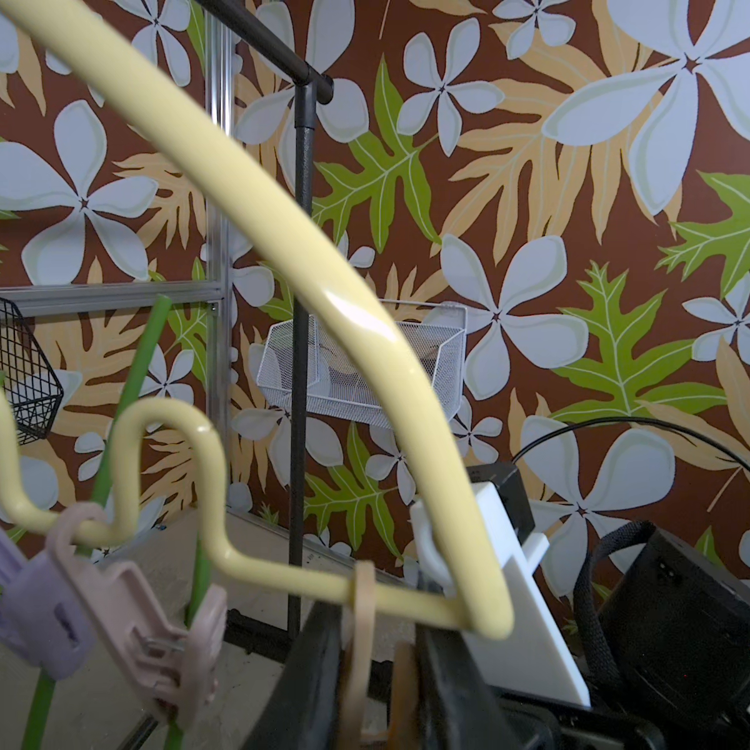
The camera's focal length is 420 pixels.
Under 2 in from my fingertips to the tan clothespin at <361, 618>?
yes
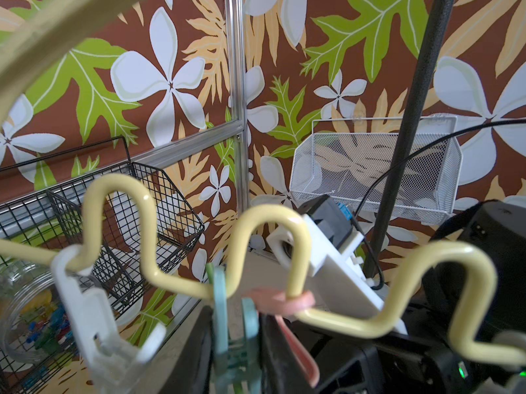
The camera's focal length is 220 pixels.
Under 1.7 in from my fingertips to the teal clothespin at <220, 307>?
yes
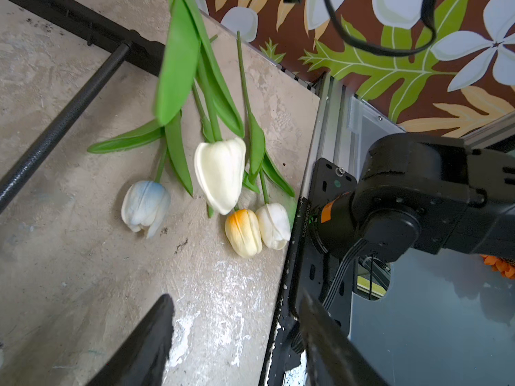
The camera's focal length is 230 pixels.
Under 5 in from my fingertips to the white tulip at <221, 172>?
yes
